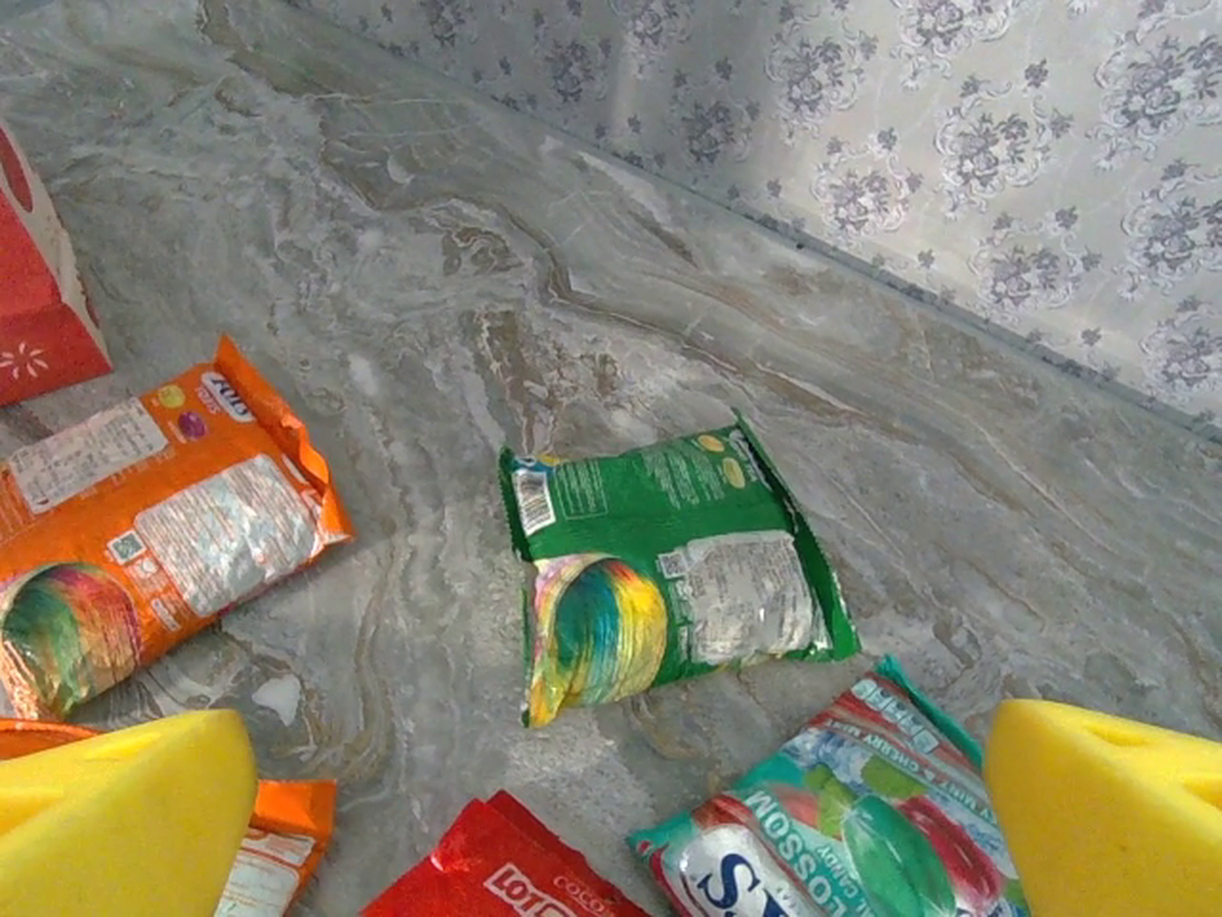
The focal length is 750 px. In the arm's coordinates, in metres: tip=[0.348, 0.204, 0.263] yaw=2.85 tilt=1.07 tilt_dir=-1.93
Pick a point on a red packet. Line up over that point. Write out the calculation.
Red packet: at (499, 864)
Spot straight below the gripper: (557, 900)
Offset right in the picture: about -0.021 m
Offset up in the picture: about 0.010 m
Picture right, in the arm's axes = (cos(yaw), sin(yaw)) = (cos(2.85), sin(2.85)) = (-0.958, 0.287)
Picture up, in the arm's axes = (-sin(yaw), cos(yaw)) = (-0.287, -0.958)
Move = offset right * picture right + offset up * picture up = -0.021 * (-0.958, 0.287) + 0.010 * (-0.287, -0.958) = (0.017, -0.016) m
New position = tip + move = (0.348, 0.204) + (0.017, -0.016) = (0.365, 0.188) m
Distance to move = sqrt(0.017^2 + (-0.016)^2) = 0.023 m
Lined up before the move (within 0.02 m)? 0.023 >= 0.02, so no
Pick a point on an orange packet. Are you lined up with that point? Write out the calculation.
Orange packet: at (167, 507)
Spot straight below the gripper: (557, 900)
Offset right in the picture: about -0.177 m
Offset up in the picture: about 0.152 m
Picture right, in the arm's axes = (cos(yaw), sin(yaw)) = (cos(2.85), sin(2.85)) = (-0.958, 0.287)
Picture up, in the arm's axes = (-sin(yaw), cos(yaw)) = (-0.287, -0.958)
Move = offset right * picture right + offset up * picture up = -0.177 * (-0.958, 0.287) + 0.152 * (-0.287, -0.958) = (0.126, -0.196) m
New position = tip + move = (0.348, 0.204) + (0.126, -0.196) = (0.474, 0.008) m
Distance to move = sqrt(0.126^2 + (-0.196)^2) = 0.233 m
Lined up (within 0.02 m)? 0.233 >= 0.02, so no
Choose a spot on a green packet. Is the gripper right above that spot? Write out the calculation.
Green packet: at (676, 554)
Spot straight below the gripper: (557, 900)
Offset right in the picture: about 0.049 m
Offset up in the picture: about 0.132 m
Picture right, in the arm's axes = (cos(yaw), sin(yaw)) = (cos(2.85), sin(2.85)) = (-0.958, 0.287)
Picture up, in the arm's axes = (-sin(yaw), cos(yaw)) = (-0.287, -0.958)
Move = offset right * picture right + offset up * picture up = 0.049 * (-0.958, 0.287) + 0.132 * (-0.287, -0.958) = (-0.085, -0.112) m
New position = tip + move = (0.348, 0.204) + (-0.085, -0.112) = (0.263, 0.092) m
Distance to move = sqrt((-0.085)^2 + (-0.112)^2) = 0.141 m
Lined up (within 0.02 m)? 0.141 >= 0.02, so no
